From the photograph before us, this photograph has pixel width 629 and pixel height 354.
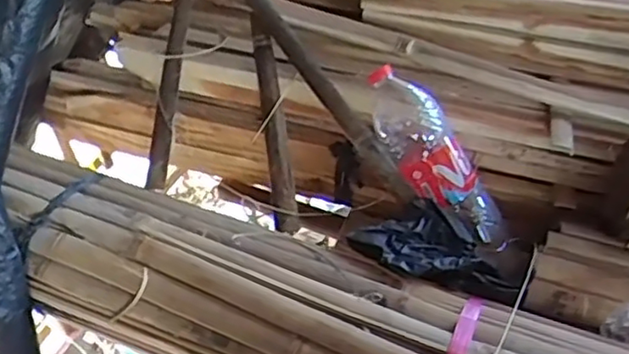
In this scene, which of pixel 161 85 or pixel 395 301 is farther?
pixel 161 85

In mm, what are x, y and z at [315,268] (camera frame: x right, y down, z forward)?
(1, 103, 729)

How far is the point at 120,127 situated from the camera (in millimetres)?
1021

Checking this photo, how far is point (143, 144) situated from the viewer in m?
1.03

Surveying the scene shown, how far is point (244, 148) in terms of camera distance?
3.193ft

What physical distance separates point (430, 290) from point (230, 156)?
409mm

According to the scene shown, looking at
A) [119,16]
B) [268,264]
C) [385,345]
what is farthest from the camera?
[119,16]

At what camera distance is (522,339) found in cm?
65.9

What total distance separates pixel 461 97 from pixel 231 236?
37.6 cm

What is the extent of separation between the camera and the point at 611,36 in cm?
90.2

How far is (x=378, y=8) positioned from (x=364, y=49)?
63 mm

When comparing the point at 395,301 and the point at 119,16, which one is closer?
the point at 395,301

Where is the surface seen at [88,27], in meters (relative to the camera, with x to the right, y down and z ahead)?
(-0.426, -0.282, 1.224)

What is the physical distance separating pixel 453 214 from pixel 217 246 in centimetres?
29.8

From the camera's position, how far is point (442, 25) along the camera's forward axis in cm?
95.7

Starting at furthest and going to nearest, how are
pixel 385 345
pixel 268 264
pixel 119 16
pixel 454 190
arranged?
1. pixel 119 16
2. pixel 454 190
3. pixel 268 264
4. pixel 385 345

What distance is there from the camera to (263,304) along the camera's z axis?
2.295 feet

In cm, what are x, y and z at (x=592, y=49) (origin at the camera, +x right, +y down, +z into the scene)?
(39.2, -18.0, 91.7)

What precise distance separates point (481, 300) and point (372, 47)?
413mm

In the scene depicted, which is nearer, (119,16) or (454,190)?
(454,190)

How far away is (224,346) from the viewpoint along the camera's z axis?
0.70 m

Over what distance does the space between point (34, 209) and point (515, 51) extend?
27.28 inches

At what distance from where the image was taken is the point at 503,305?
707 millimetres
